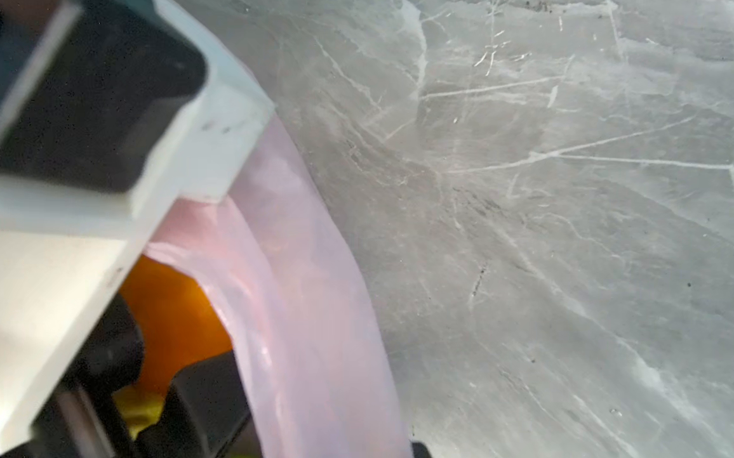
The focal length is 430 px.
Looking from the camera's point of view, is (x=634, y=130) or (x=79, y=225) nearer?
(x=79, y=225)

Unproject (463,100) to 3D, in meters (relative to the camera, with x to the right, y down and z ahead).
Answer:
(0.049, -0.062, 0.218)

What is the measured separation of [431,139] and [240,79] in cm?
15.2

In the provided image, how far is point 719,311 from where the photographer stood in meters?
0.198

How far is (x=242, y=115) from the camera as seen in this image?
7.8 centimetres

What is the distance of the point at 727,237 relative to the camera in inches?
7.93

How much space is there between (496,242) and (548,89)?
3.06 inches

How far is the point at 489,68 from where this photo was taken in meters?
0.219

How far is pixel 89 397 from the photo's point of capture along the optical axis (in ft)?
0.354

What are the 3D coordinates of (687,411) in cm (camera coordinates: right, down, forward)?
(14.1, 7.5, 19.3)

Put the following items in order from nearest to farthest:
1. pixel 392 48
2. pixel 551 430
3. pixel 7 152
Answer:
pixel 7 152
pixel 551 430
pixel 392 48

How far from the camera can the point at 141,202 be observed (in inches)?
2.95

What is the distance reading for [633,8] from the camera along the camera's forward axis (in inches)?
8.60

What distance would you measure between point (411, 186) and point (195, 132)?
0.150m

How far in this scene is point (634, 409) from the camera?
0.195 m

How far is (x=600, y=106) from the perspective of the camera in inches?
8.39

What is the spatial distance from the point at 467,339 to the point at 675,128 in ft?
0.455

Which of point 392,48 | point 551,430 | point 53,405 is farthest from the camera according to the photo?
point 392,48

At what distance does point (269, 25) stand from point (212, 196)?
0.178 meters

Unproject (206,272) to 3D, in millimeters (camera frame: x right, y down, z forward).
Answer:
(-32, 8, 85)

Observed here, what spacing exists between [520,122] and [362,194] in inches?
3.39

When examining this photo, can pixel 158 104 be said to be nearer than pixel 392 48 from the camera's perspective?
Yes

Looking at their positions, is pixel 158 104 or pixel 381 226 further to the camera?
pixel 381 226
